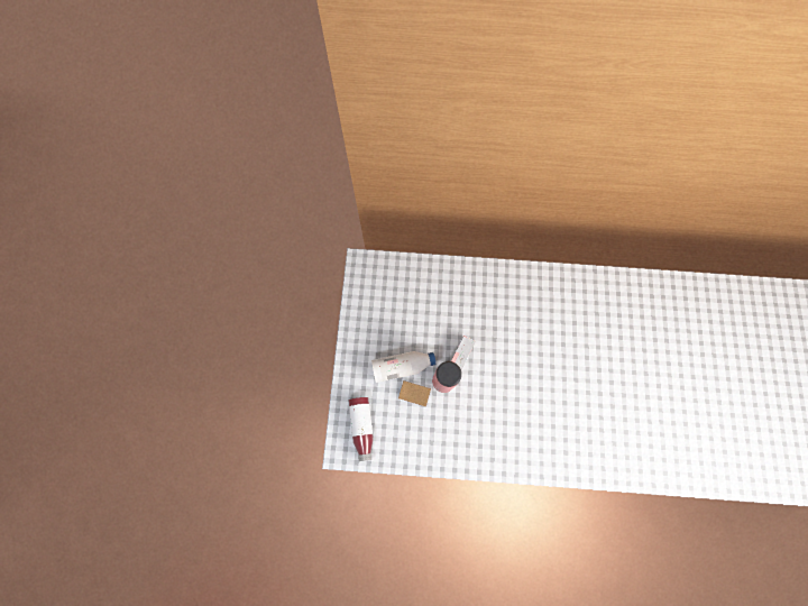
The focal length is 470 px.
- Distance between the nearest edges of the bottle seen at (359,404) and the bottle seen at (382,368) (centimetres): 3.6 cm
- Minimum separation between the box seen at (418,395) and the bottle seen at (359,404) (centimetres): 6.6 cm
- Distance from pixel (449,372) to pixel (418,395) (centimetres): 14.0 cm
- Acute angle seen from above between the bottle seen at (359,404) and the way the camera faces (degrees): 9 deg
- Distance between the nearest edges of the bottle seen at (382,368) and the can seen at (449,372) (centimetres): 1.2 cm
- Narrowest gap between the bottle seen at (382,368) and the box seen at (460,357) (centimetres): 2.8 cm
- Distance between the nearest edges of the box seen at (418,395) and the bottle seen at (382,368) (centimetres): 0.9 cm
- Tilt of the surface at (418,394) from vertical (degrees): 90 deg
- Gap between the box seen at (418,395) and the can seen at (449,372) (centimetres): 0.8 cm
